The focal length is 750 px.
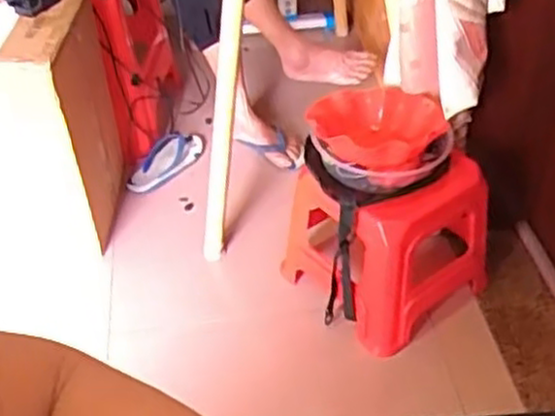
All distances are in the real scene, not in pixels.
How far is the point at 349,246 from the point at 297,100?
67.8cm

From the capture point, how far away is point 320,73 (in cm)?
180.8

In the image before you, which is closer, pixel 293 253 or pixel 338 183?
pixel 338 183

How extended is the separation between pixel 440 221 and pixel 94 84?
2.568 ft

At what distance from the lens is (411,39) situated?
4.406 feet

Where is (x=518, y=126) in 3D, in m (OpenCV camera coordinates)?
(0.510, -0.172, 1.616)

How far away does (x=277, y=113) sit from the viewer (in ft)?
6.363

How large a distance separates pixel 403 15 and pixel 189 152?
0.741 metres

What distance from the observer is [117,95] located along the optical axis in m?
1.773

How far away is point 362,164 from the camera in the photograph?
127.8 cm

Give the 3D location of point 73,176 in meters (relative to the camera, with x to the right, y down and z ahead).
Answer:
(-0.406, -0.062, 1.491)

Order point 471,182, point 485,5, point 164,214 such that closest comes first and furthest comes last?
1. point 485,5
2. point 471,182
3. point 164,214

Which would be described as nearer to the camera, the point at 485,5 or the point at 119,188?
the point at 485,5

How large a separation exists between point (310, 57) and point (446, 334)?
0.739 meters

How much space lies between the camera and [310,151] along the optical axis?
135.6cm

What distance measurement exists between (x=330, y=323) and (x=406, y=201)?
0.978 ft

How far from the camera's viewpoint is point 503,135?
1641 mm

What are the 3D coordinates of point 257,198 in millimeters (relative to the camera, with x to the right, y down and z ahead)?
(-45, -22, 1708)

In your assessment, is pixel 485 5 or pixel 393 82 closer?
pixel 485 5

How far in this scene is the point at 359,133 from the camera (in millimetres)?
1381

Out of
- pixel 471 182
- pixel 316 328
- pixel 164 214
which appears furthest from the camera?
pixel 164 214

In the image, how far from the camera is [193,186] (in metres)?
1.796

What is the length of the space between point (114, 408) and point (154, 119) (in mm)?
1568
